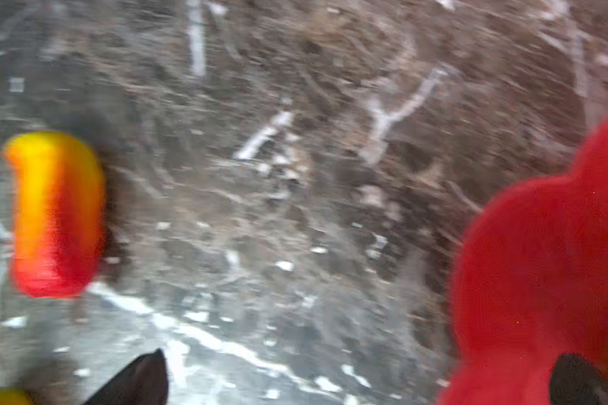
To set a sponge in the opposite half of the image from the part of the red scalloped fruit bowl at (568, 243), should the robot put it in the left or right half?

left

With the gripper at the image centre, which of its sides is more likely to bump the red scalloped fruit bowl at (568, 243), left or right?

right

